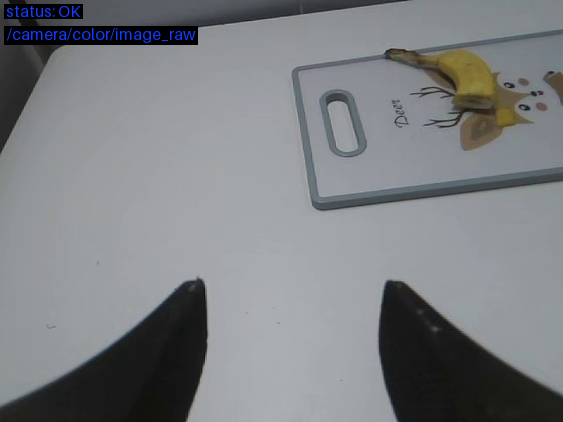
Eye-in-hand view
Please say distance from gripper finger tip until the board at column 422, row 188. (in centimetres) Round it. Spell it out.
Thirty-three centimetres.
